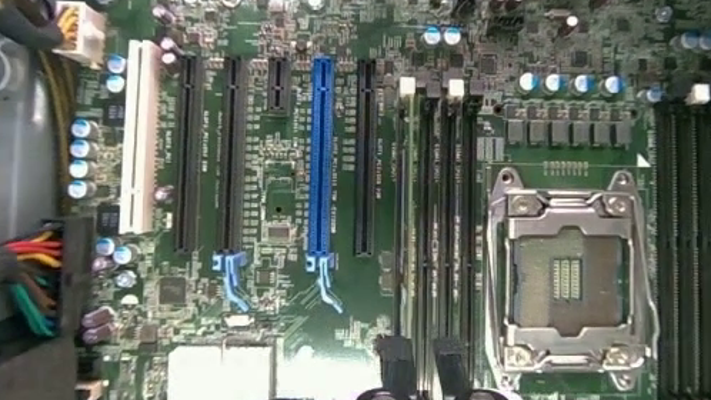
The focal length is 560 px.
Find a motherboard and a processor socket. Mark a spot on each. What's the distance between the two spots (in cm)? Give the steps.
Motherboard: at (500, 167), depth ≈ 26.9 cm
Processor socket: at (570, 306), depth ≈ 26.3 cm
Difference in the image plane ≈ 7.2 cm
Depth difference = 26.9 - 26.3 = 0.6 cm
Total distance = sqrt(difference in the image plane^2 + depth difference^2) = sqrt(7.2^2 + 0.6^2) = 7.2 cm
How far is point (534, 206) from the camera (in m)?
0.265
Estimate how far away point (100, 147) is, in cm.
26.1
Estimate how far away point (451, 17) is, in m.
0.274
